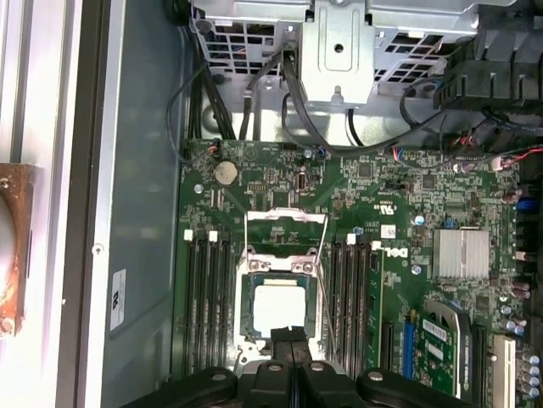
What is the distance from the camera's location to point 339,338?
0.290 metres

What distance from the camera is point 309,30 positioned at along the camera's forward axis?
0.720ft

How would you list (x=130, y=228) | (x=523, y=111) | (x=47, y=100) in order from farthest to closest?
1. (x=47, y=100)
2. (x=523, y=111)
3. (x=130, y=228)

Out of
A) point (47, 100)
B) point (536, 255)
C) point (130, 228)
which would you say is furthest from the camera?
point (47, 100)

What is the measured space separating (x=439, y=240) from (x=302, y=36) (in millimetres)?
202

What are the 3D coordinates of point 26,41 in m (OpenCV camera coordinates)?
(-0.231, -0.158, 0.317)

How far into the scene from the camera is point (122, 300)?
186mm

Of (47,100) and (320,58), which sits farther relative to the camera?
(47,100)

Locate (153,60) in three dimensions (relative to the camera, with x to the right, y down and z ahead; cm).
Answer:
(-7.5, -9.5, 21.7)

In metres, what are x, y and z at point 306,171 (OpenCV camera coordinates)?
(0.033, -0.032, 0.298)

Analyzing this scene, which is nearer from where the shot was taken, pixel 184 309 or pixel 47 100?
pixel 184 309

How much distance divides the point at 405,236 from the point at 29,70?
15.02 inches

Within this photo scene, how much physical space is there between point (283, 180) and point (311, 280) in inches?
3.53

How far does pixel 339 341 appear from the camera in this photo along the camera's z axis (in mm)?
290

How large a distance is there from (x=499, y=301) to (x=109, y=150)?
332mm

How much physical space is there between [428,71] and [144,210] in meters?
0.253

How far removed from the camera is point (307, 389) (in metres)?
0.100

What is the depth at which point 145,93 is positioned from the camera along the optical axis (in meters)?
0.198

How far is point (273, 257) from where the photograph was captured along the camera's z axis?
0.283 m

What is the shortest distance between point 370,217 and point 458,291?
0.103 meters

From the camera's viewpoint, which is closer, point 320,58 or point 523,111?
point 320,58

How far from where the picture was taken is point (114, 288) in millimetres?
176

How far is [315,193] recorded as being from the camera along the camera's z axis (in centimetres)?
29.7
